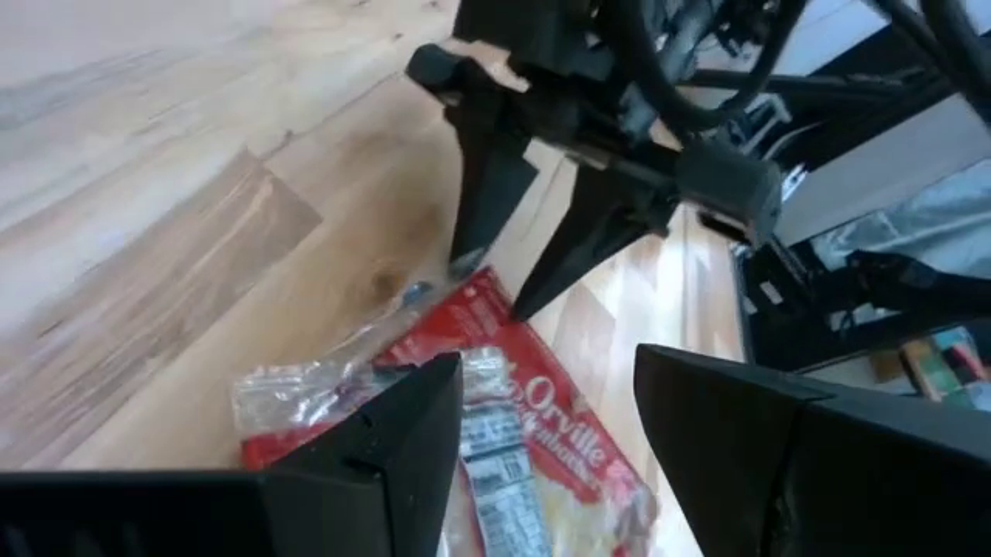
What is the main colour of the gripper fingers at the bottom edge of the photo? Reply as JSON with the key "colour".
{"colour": "black"}
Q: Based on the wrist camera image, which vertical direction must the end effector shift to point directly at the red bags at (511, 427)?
Down
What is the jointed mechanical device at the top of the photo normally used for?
It is normally used for gripping and moving objects.
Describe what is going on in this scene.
A printed package with the word "Orville" on it lies on a wooden surface, with some clear plastic beside it. A robot arm reaches in from the top right with its fingertips near a corner of the package. The jaws at the bottom of the view are on either side of the package.
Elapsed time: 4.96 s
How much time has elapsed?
The elapsed time is 4.96 s.
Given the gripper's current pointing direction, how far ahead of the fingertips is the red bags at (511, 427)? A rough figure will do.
85 mm
